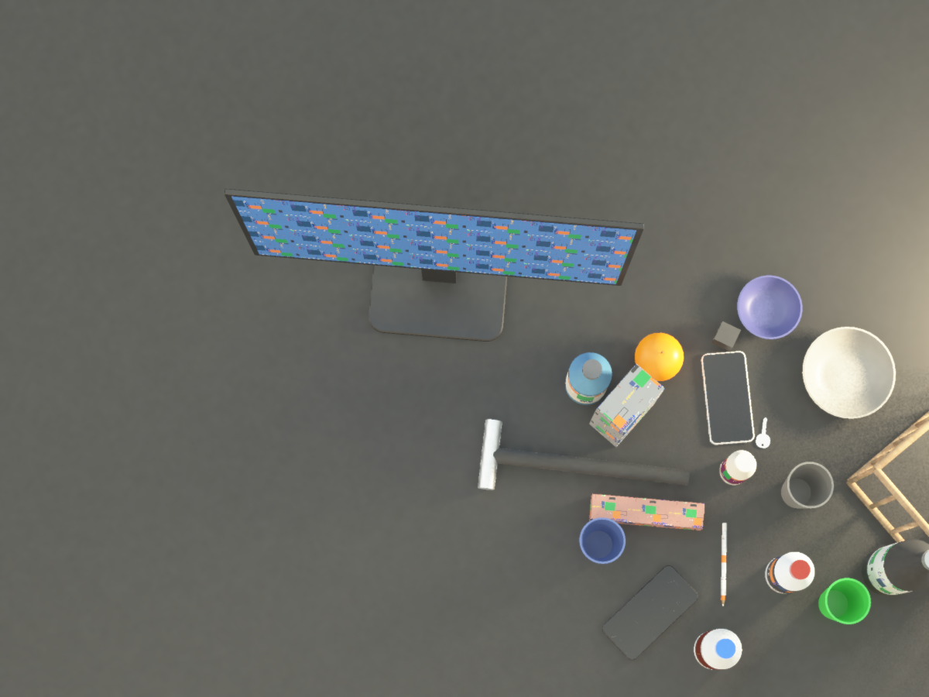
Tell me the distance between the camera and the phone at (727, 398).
Estimated at 9.3ft.
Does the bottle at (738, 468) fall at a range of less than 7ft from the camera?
No
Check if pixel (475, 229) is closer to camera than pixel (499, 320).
Yes
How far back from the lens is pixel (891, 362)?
About 9.3ft from the camera.
